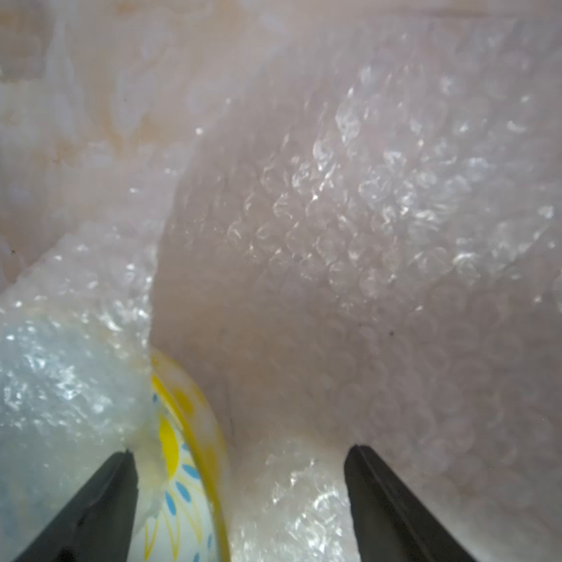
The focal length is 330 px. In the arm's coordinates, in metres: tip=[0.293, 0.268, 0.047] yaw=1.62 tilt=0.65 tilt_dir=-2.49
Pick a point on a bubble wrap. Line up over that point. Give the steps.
Bubble wrap: at (440, 280)
Where the gripper would land: (280, 429)
Error right in the image ≈ 0.055 m
Error up in the image ≈ 0.053 m
Image right, in the arm's axes = (cos(yaw), sin(yaw)) = (cos(1.62), sin(1.62)) = (-0.049, 0.999)
Image up, in the arm's axes = (-sin(yaw), cos(yaw)) = (-0.999, -0.049)
Move = error right × image right + error up × image up = 0.055 × (-0.049, 0.999) + 0.053 × (-0.999, -0.049) = (-0.056, 0.052) m
Goal = tip + move = (0.293, 0.268) + (-0.056, 0.052) = (0.237, 0.320) m
Length of the move = √((-0.056)² + 0.052²) = 0.076 m
Already lined up (within 0.02 m)? 0.076 ≥ 0.02, so no
